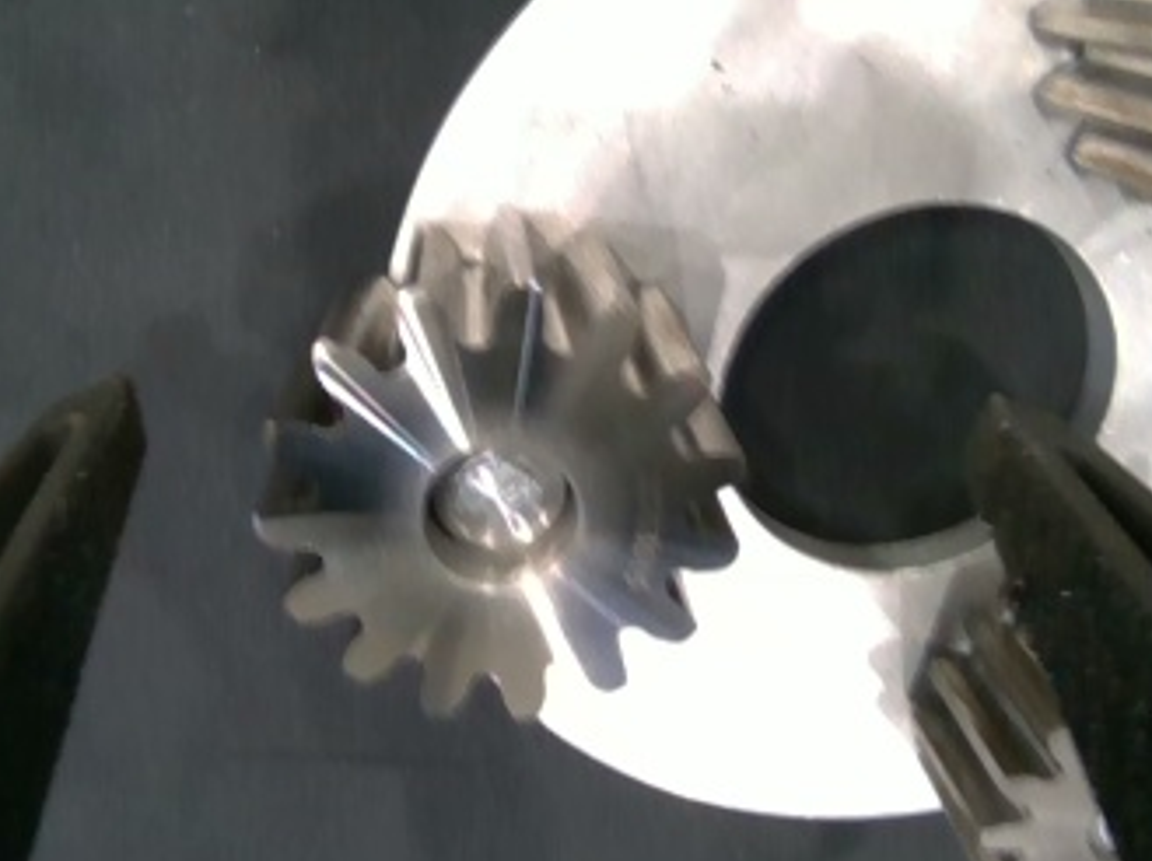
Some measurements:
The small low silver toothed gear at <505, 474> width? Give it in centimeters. 5 centimeters
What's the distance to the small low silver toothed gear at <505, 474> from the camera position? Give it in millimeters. 116 millimeters
